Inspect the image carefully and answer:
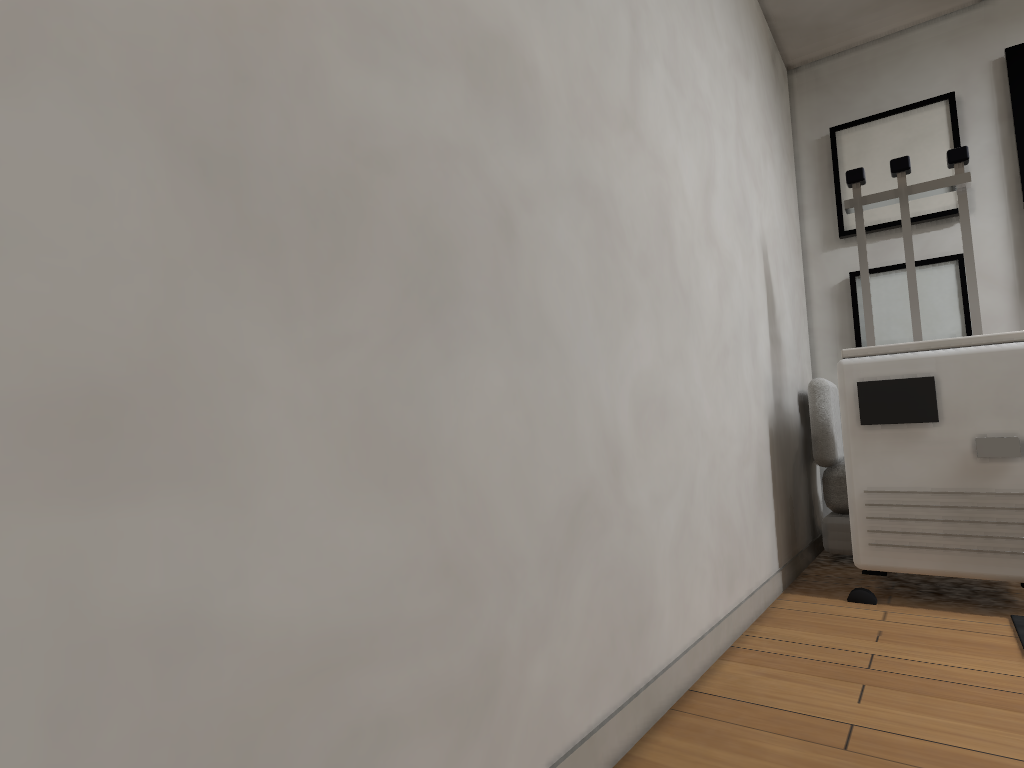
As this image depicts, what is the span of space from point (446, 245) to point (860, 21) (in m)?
3.727

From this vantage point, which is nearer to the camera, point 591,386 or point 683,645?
point 591,386

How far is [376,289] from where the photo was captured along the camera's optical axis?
0.794 meters

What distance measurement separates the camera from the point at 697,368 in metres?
1.859

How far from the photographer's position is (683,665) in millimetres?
1534

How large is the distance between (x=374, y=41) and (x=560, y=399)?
0.668 meters

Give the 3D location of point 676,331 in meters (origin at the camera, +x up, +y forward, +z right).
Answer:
(0.152, 1.731, 0.477)

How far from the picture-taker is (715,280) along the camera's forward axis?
2.103m

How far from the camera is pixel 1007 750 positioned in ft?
3.955

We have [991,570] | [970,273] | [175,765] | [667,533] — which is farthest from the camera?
[970,273]

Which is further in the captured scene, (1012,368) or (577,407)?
(1012,368)

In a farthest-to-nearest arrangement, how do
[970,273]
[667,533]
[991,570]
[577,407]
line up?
[970,273], [991,570], [667,533], [577,407]

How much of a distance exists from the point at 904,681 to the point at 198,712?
5.624 ft

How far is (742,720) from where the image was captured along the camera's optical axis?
136.8 centimetres

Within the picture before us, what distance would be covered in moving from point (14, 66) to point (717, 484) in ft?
6.179

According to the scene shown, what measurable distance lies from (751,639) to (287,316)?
1.840 meters

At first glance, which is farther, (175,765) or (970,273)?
(970,273)

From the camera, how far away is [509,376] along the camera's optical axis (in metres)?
1.027

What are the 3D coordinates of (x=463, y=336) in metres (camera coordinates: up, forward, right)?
(0.074, 0.934, -0.076)

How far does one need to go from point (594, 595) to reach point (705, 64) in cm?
200.1

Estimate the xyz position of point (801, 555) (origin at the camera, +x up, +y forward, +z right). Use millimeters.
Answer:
(-824, 2872, 1391)

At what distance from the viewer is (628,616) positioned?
4.339 feet

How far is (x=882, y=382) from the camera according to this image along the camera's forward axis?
2.299 meters
